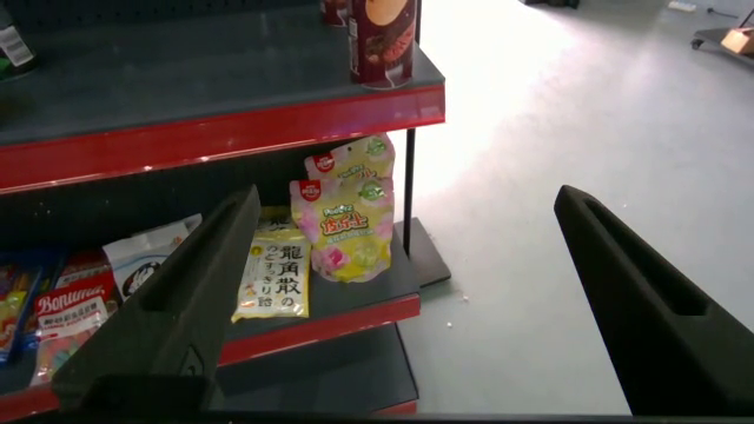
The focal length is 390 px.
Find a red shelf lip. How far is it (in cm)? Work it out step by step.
Position in the image: (83, 158)
Opposite edges: (218, 117), (225, 158)
Size in the image = sqrt((225 - 218)**2 + (158 - 117)**2) = 42 px
Actual size ~ 4.0 cm
Distance from the camera = focal length * actual size / size in the image = 390 * 4.0 / 42 = 37.1 cm
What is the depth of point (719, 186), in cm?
179.6
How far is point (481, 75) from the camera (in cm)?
236.0
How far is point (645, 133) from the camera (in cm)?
202.1
